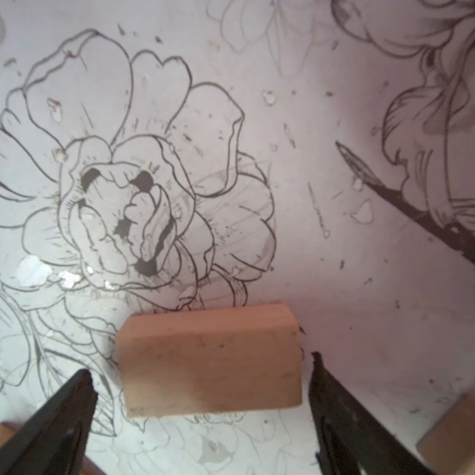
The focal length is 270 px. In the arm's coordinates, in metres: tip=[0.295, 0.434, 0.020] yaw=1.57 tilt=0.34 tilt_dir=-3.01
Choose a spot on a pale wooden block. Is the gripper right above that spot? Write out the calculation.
Pale wooden block: pixel (207, 360)
Going straight down, the gripper lands at: (202, 385)
Gap right in the image ≈ 0.002 m
Gap up in the image ≈ 0.012 m
Image right, in the arm's axes = (cos(yaw), sin(yaw)) = (cos(1.57), sin(1.57)) = (0.001, 1.000)
Image up, in the arm's axes = (-sin(yaw), cos(yaw)) = (-1.000, 0.001)
Move = gap right · image right + gap up · image up = 0.002 · (0.001, 1.000) + 0.012 · (-1.000, 0.001) = (-0.012, 0.002) m
New position = tip + move = (0.295, 0.434) + (-0.012, 0.002) = (0.283, 0.436) m
Length of the move = √((-0.012)² + 0.002²) = 0.012 m
Lined up (within 0.02 m)? 0.012 < 0.02, so yes
